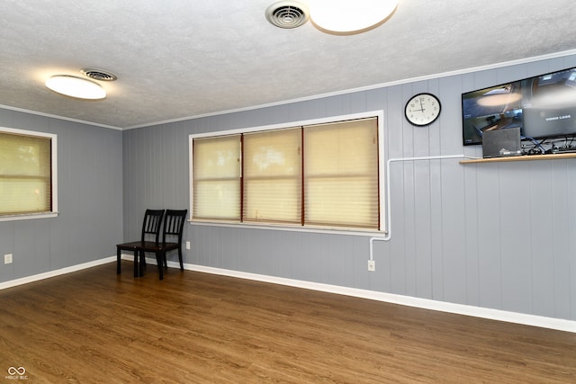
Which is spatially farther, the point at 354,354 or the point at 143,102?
the point at 143,102

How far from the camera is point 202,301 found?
3.20 m

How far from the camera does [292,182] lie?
147 inches

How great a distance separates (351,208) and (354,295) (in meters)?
1.01

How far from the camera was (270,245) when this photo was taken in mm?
3865

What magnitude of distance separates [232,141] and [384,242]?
2477mm

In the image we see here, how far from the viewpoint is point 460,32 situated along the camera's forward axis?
211 centimetres

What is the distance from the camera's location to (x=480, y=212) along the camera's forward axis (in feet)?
9.07

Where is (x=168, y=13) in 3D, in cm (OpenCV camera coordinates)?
(-77, -115, 186)

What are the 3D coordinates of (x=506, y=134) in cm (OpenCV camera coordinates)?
(185, -49, 244)

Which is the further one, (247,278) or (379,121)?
(247,278)

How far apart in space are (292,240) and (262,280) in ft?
2.34

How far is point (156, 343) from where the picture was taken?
234 centimetres

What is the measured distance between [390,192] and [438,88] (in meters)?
1.15

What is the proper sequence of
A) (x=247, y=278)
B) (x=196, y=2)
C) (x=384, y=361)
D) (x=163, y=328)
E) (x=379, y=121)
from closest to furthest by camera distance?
(x=196, y=2) → (x=384, y=361) → (x=163, y=328) → (x=379, y=121) → (x=247, y=278)

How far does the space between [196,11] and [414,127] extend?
2.31 meters

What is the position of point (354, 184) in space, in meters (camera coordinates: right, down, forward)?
(0.77, -0.08, 3.35)

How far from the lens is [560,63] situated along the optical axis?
247 cm

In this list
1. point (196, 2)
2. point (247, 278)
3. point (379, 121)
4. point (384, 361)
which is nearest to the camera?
point (196, 2)

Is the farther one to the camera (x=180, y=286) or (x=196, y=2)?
(x=180, y=286)

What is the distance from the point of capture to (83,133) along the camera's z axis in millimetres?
4586

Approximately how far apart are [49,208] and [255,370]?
407 centimetres

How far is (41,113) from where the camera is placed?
406cm
